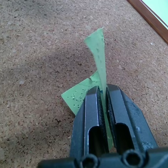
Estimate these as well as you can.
Question: Say which is more distant from the camera: the spot at [125, 102] or the spot at [47, 106].
Answer: spot at [47, 106]

Question: Say which is more distant from the camera: the spot at [123, 70] or the spot at [72, 112].
Answer: spot at [123, 70]

Question: Say which is more distant from the camera: the spot at [163, 90] or the spot at [42, 110].
Answer: spot at [163, 90]

Question: Please report the distance between the lens and the spot at [63, 34]. Measure in inches.
Answer: 5.3

Question: How far off is the spot at [42, 110] from the spot at [125, 102]? Measure in inches.
Answer: 2.3

